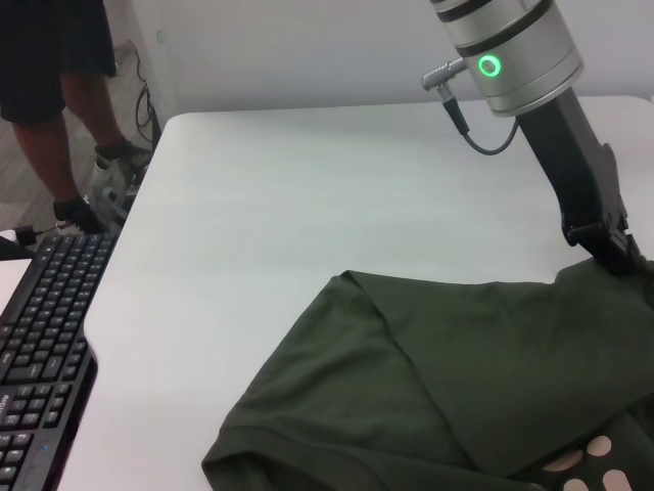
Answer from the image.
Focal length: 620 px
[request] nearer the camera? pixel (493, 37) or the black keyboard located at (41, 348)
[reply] Pixel (493, 37)
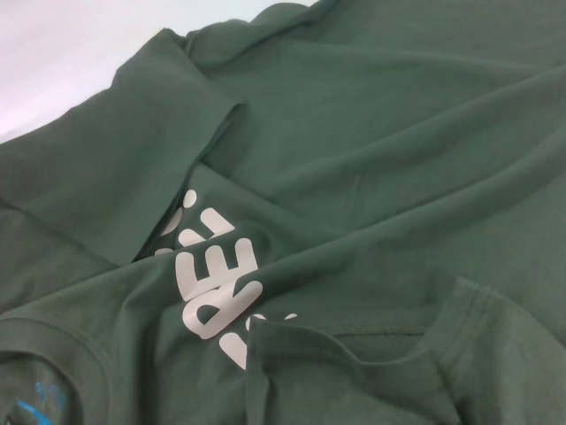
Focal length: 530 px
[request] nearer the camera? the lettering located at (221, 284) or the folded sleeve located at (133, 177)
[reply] The lettering
